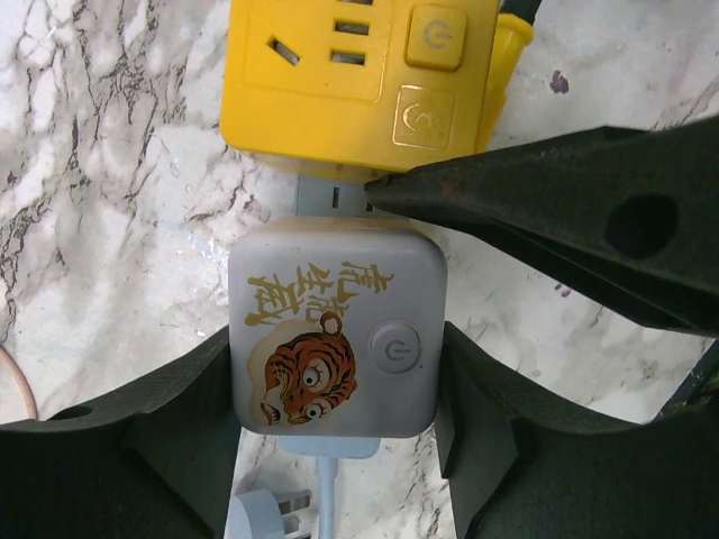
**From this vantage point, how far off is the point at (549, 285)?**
Its depth is about 205 mm.

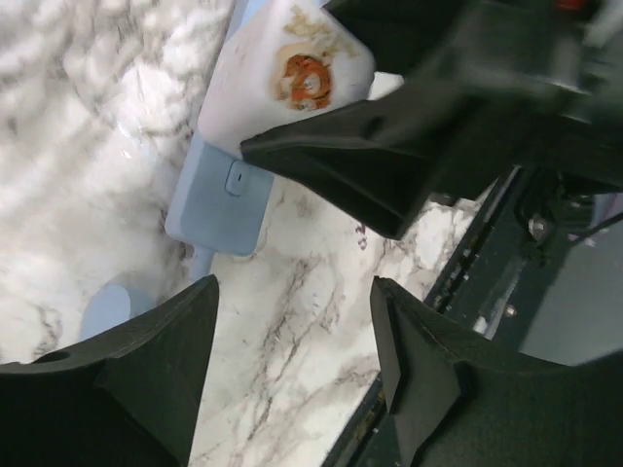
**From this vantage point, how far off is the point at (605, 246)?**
Its depth is about 508 mm.

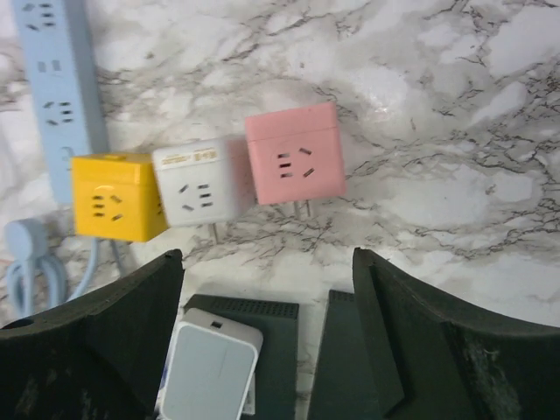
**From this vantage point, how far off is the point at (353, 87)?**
Its depth is about 260 mm.

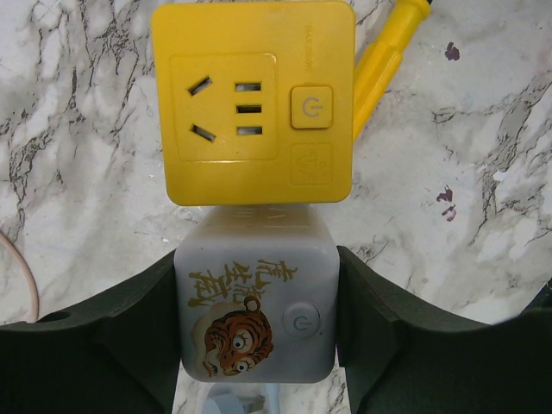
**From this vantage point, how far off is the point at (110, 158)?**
Its depth is about 186 mm.

